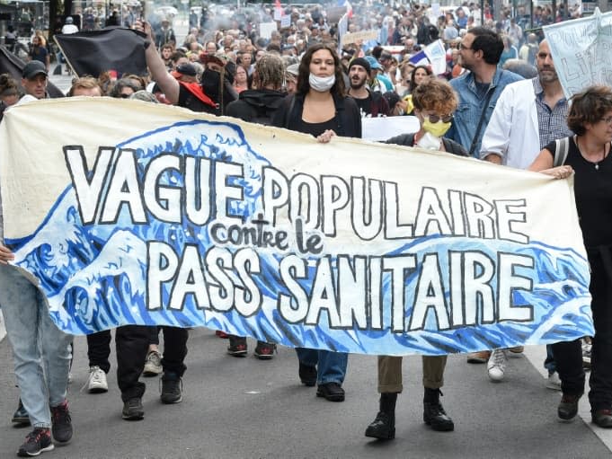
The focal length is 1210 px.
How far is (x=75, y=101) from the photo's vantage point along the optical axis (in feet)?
20.0

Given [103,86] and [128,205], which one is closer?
[128,205]

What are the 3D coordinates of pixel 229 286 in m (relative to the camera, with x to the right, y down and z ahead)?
(-0.37, 0.28, 5.90)

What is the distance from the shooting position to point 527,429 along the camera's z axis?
6.32 m

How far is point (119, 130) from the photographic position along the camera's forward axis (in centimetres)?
608

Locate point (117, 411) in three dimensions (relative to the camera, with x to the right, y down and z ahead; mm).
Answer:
(-1066, 1030, 6815)

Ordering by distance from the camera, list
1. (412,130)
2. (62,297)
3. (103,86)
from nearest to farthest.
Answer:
(62,297) < (412,130) < (103,86)

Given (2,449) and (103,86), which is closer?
(2,449)

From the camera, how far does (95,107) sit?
241 inches

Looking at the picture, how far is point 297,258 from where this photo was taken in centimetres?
597

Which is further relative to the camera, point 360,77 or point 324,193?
point 360,77

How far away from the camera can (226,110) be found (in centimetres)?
933

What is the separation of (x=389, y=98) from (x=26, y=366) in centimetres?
832

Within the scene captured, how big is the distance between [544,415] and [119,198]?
8.52 feet

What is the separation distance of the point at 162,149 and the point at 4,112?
81 centimetres

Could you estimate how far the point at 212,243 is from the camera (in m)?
5.98

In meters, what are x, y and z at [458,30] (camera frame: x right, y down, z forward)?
(4.42, -5.75, 34.93)

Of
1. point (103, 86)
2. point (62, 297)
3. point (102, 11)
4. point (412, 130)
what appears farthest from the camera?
point (102, 11)

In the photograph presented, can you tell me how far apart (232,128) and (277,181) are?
1.21 feet

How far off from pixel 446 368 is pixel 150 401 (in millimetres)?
1956

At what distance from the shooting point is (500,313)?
5.84 metres

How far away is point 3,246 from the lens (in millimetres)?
5867

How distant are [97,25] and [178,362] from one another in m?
46.2
